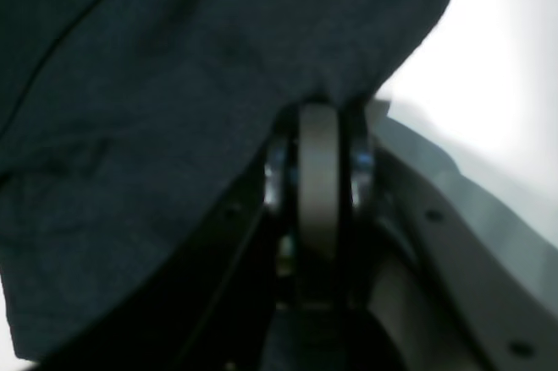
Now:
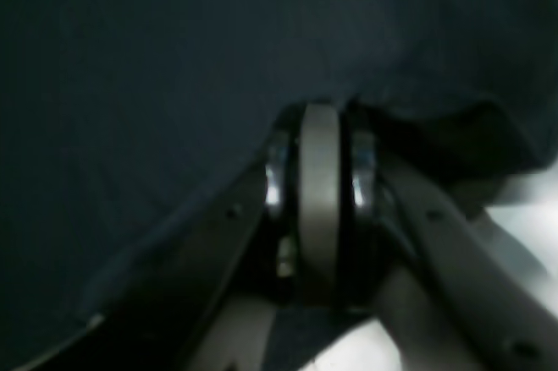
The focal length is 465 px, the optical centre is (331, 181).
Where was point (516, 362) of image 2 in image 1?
on the gripper
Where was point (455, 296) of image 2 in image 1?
on the gripper
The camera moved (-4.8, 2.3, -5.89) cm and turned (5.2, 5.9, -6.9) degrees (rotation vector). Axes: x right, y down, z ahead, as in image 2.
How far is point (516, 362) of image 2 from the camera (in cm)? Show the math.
In image 1: it moves with the camera, so can't triangulate
Depth by eye ≈ 5.4 cm
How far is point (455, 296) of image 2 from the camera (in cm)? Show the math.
In image 1: it moves with the camera, so can't triangulate
Depth by eye ≈ 6.4 cm
